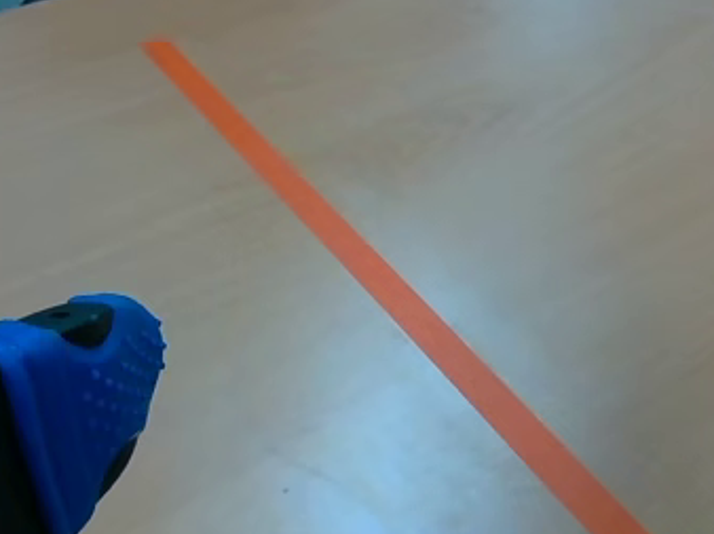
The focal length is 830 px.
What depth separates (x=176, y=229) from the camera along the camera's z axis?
456 millimetres

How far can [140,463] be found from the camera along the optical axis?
353mm

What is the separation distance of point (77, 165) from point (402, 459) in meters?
0.27

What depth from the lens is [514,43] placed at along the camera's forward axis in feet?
1.94

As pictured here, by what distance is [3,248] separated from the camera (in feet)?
1.46

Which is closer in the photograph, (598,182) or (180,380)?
(180,380)

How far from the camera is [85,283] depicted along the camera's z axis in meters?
0.43

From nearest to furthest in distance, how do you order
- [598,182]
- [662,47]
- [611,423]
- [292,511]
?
[292,511]
[611,423]
[598,182]
[662,47]

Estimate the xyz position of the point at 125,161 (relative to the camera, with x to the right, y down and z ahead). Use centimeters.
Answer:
(-13.4, -6.1, 49.5)

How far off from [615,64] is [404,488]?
1.207ft

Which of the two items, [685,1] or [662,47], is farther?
[685,1]

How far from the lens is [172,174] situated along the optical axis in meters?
0.49

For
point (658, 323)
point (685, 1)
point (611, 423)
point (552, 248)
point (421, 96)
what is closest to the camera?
point (611, 423)

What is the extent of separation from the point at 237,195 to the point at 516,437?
21.2 centimetres

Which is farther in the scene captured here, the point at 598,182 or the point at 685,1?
the point at 685,1

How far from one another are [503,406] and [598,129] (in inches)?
9.01

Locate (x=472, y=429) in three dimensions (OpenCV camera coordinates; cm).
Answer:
(5.1, 7.2, 36.3)

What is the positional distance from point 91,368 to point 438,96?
0.47 m

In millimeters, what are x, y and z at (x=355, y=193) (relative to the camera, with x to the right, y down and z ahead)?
(0, -42, 476)

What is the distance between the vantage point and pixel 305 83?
1.816 ft

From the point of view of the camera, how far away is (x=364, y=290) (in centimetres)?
42.3

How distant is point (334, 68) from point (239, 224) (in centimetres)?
16.3

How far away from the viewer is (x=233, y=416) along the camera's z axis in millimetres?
370
